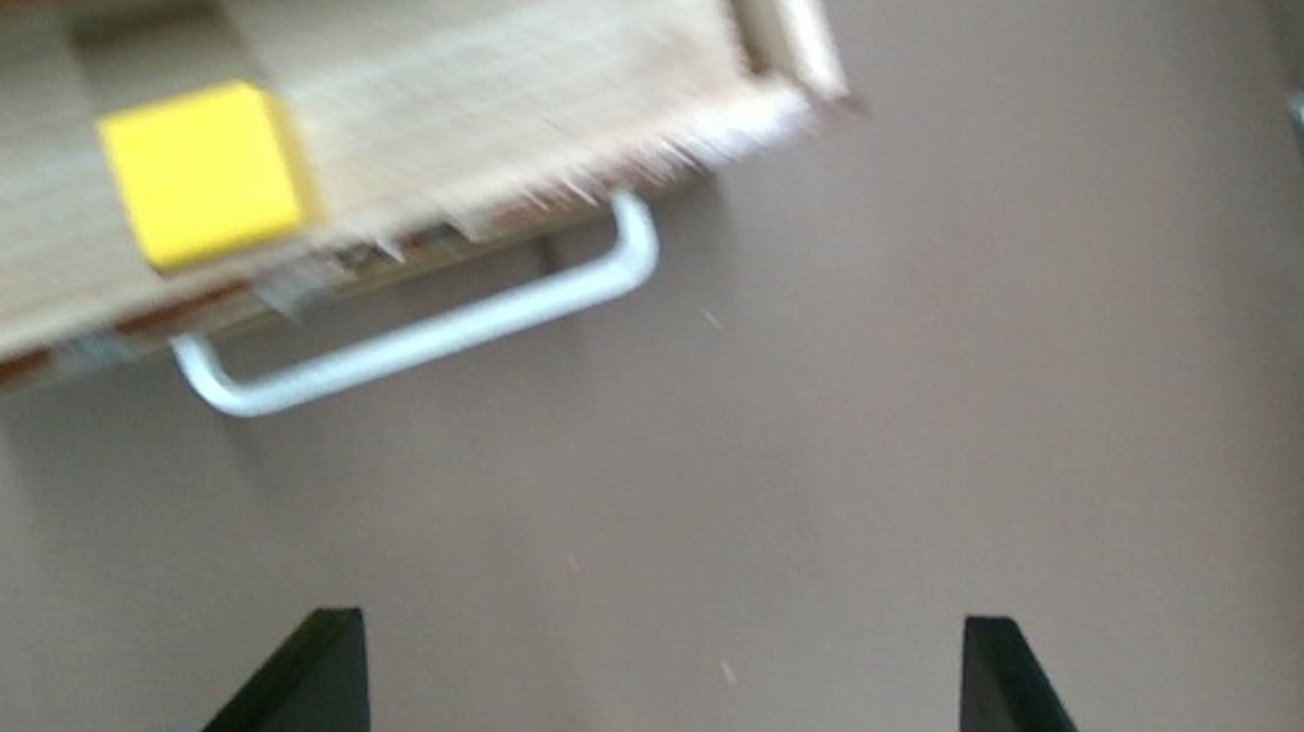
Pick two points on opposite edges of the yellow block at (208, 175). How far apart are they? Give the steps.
Actual span ≈ 5.2 cm
Opposite edges: (184, 94), (232, 250)
Apparent span = sqrt((232 - 184)^2 + (250 - 94)^2) = 163 px
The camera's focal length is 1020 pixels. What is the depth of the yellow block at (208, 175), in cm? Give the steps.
Distance from the camera = focal length * actual span / apparent span = 1020 * 5.2 / 163 = 32.5 cm
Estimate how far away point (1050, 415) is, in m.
0.57
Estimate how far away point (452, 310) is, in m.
0.51
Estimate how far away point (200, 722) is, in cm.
49.2
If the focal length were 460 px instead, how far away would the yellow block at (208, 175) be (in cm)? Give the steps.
Distance from the camera = focal length * actual span / apparent span = 460 * 5.2 / 163 = 14.7 cm
